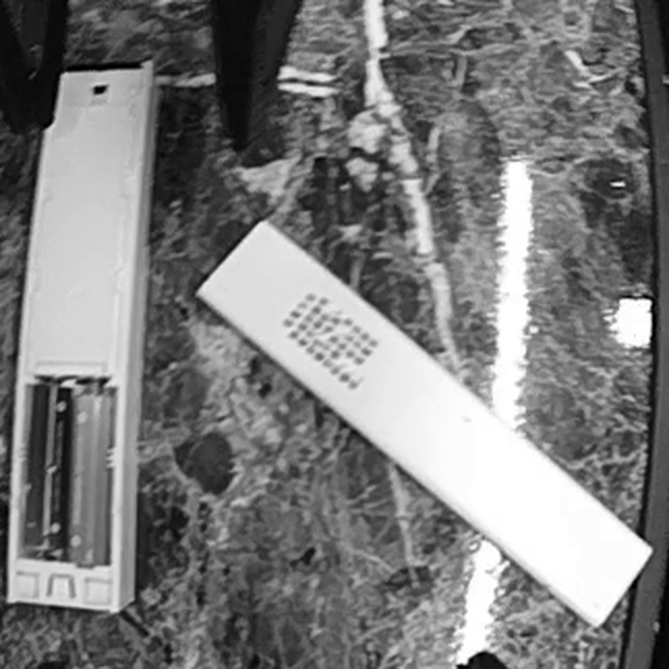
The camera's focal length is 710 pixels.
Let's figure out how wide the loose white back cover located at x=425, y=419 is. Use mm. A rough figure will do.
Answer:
28 millimeters, roughly.
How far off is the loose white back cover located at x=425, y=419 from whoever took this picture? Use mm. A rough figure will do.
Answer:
It's about 188 millimeters away.
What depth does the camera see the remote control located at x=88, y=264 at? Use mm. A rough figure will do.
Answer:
181 millimeters from the camera.
